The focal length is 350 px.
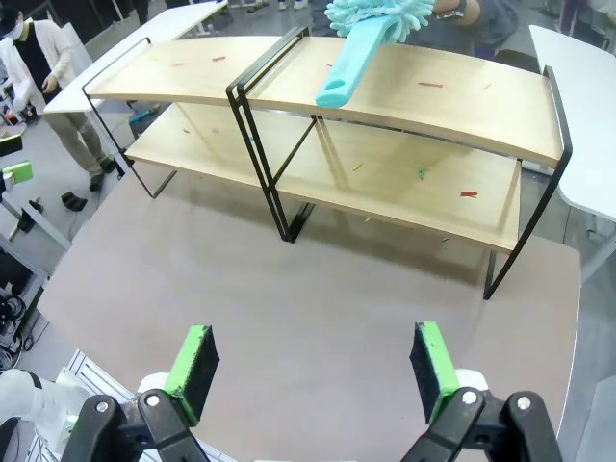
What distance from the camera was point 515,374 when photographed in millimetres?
487

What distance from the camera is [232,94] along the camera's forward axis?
0.425m

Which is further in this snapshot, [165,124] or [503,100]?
[165,124]

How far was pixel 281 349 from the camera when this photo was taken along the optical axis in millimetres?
588

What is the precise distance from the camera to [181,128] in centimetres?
73.7

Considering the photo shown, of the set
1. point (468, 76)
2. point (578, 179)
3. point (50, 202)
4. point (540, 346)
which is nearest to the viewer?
point (468, 76)

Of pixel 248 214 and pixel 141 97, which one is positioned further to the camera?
pixel 248 214

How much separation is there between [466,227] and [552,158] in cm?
18.8

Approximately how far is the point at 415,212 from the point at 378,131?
0.647 ft

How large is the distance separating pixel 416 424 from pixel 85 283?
2.598 ft

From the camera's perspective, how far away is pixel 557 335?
0.502 m

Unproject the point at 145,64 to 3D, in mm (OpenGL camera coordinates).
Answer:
(-328, 349, -591)

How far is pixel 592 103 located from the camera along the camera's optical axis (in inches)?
29.69

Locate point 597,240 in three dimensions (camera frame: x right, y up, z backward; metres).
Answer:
(1.351, -0.013, -1.239)

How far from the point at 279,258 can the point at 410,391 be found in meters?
0.353

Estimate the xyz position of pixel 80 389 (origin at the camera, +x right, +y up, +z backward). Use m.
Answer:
(-0.591, -0.393, -0.708)

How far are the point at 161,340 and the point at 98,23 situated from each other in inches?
253.71

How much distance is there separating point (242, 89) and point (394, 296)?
0.426m

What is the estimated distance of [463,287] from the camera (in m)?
0.591

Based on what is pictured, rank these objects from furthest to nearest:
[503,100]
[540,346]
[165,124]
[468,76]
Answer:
[165,124], [540,346], [468,76], [503,100]

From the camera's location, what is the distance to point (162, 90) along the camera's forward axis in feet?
1.636

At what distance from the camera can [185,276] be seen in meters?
0.704

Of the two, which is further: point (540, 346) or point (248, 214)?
point (248, 214)
